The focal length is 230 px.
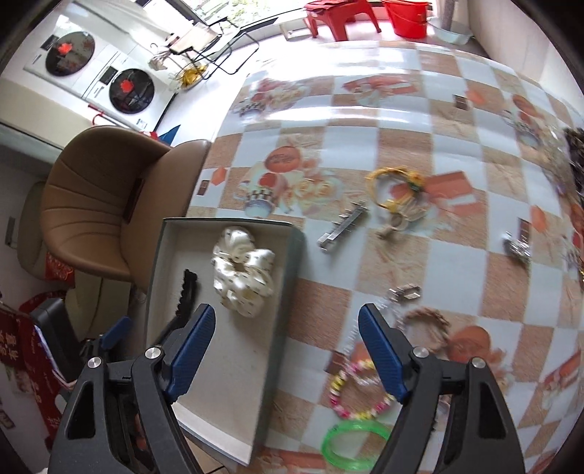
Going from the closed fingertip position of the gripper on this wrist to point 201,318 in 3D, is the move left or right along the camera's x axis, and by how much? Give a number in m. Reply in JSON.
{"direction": "left", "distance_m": 0.042}

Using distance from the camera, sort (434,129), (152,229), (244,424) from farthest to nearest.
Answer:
(152,229)
(244,424)
(434,129)

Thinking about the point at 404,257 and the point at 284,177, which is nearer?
the point at 404,257

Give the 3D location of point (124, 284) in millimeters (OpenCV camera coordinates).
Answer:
(-990, 218, 1104)

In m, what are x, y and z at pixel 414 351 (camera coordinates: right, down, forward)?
(0.050, 0.040, 0.071)

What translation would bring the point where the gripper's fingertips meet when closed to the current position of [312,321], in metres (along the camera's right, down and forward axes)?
(0.026, 0.036, 0.087)

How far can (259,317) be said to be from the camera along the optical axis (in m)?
0.24

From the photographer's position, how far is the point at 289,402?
0.21 metres

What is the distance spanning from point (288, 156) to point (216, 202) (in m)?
0.12

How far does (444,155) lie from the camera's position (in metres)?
0.19

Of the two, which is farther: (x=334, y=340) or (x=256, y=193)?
(x=256, y=193)

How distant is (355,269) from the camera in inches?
8.25

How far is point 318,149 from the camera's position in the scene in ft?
0.83

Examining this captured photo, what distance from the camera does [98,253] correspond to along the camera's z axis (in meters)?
0.57

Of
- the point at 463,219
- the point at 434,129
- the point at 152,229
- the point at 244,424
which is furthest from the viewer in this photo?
the point at 152,229

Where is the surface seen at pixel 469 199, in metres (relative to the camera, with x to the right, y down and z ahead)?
(0.188, -0.051, 0.169)

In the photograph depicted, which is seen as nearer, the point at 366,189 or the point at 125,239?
the point at 366,189

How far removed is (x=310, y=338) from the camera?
0.702ft

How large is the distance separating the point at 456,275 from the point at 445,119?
18.7cm

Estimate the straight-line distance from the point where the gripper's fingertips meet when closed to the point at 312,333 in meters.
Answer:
0.10

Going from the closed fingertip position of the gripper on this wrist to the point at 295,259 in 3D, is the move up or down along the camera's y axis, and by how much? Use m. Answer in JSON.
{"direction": "up", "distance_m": 0.026}

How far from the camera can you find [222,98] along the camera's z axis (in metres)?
1.33

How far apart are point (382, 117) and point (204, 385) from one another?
1.367ft

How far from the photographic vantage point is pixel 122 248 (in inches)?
26.16

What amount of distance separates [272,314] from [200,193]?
21.7 centimetres

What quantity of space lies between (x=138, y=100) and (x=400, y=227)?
7.822 ft

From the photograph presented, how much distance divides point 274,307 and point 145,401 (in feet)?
0.62
